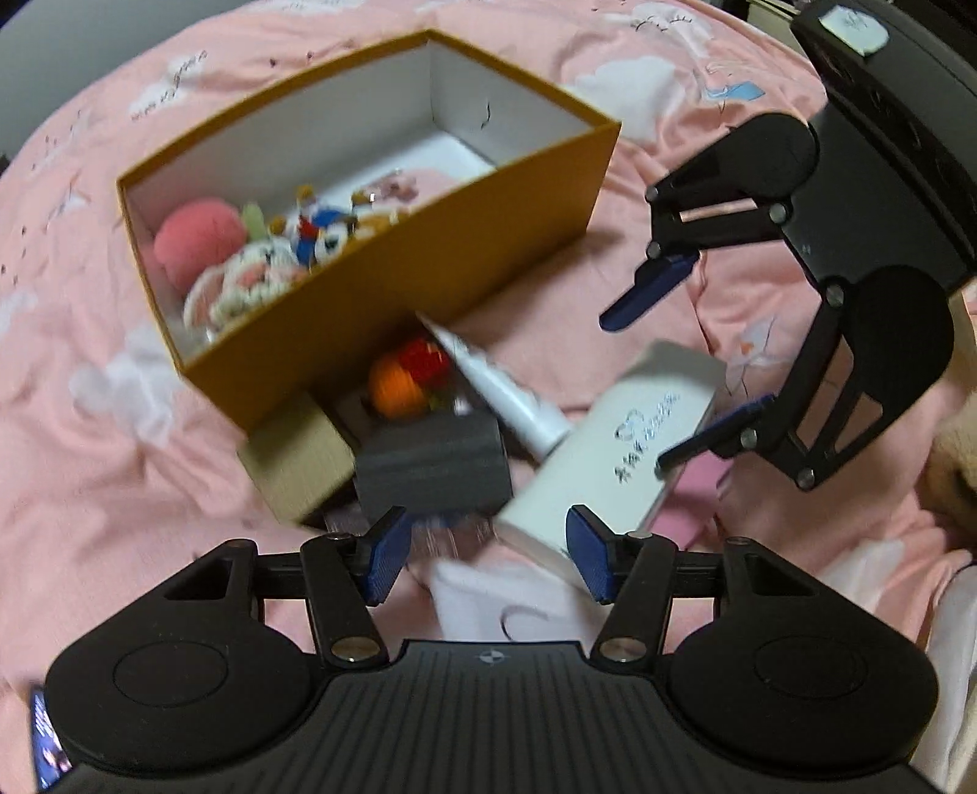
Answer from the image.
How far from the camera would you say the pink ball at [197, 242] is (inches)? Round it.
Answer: 10 in
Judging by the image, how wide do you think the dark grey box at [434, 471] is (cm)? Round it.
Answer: 7 cm
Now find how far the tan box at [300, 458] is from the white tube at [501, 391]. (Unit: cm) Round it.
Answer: 11 cm
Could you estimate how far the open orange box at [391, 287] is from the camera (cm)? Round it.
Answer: 24 cm
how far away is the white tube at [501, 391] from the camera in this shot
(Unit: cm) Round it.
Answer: 24 cm
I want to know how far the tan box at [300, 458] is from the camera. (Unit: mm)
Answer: 229 mm
